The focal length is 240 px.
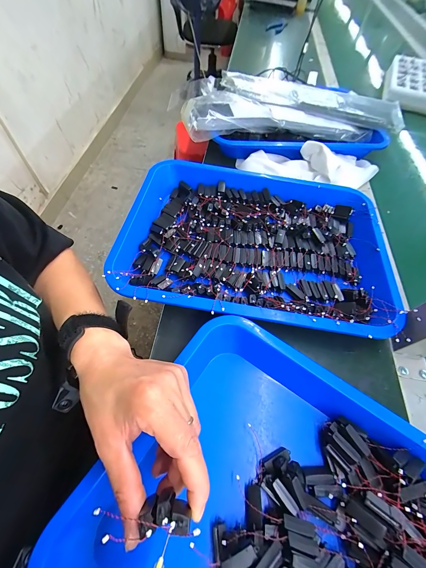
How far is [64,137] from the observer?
1.288 m

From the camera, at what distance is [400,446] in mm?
231

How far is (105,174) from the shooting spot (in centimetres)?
152.4

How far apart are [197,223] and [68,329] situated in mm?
224

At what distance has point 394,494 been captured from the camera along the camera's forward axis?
21.4 centimetres

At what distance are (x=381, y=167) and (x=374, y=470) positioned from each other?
0.531 m

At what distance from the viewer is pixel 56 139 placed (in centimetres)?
123.0

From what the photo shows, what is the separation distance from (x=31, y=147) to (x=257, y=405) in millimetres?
1390

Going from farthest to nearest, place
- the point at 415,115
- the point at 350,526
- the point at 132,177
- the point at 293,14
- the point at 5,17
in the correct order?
1. the point at 132,177
2. the point at 293,14
3. the point at 5,17
4. the point at 415,115
5. the point at 350,526

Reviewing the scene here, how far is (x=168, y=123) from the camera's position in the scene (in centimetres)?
157.3

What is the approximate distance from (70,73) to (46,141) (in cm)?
42.7

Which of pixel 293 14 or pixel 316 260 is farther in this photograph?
pixel 293 14

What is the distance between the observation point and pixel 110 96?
1.581m

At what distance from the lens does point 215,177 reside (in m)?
0.416

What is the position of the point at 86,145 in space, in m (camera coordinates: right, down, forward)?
(-0.728, -0.796, 1.402)

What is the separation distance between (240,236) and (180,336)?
0.178 m

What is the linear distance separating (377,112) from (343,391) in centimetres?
59.3

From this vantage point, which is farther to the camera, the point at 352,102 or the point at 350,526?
the point at 352,102

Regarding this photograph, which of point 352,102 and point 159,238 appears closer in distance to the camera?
point 159,238

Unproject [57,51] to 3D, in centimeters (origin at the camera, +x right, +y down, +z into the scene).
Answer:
(-74.0, -110.5, 116.0)

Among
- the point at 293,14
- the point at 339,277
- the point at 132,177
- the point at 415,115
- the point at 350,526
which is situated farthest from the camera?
the point at 132,177

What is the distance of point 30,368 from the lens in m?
0.219

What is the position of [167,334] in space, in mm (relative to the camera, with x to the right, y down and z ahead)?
(-58, 64, 309)
